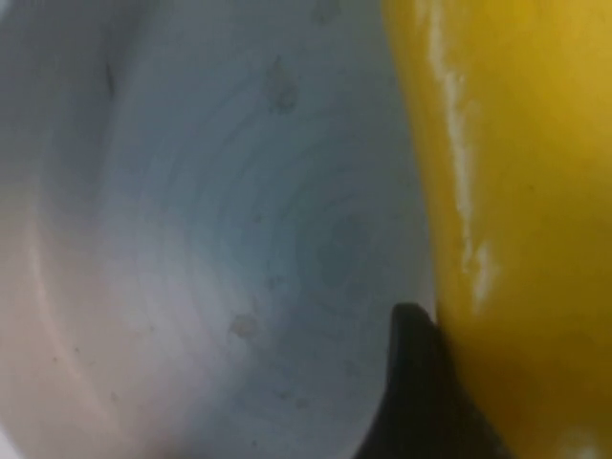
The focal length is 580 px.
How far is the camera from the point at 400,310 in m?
0.12

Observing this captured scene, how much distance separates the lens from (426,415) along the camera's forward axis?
0.07 metres

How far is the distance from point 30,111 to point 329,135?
7.9cm

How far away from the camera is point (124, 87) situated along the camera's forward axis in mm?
156

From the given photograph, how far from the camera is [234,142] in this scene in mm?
155

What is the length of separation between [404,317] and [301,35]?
0.08 m

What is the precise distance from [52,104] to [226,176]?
0.05 metres

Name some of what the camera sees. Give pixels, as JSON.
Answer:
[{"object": "banana", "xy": [515, 190]}, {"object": "plate", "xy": [239, 190]}]

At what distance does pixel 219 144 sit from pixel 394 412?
0.326ft

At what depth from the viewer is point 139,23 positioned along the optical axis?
155 mm

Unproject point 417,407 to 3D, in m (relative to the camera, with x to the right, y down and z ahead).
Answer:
(0.015, 0.022, 0.078)

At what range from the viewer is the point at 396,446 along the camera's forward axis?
0.221 feet

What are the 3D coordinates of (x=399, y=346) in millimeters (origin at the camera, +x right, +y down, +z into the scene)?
(16, 17, 97)

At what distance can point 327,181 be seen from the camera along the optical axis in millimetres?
155

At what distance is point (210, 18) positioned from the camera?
0.514 ft
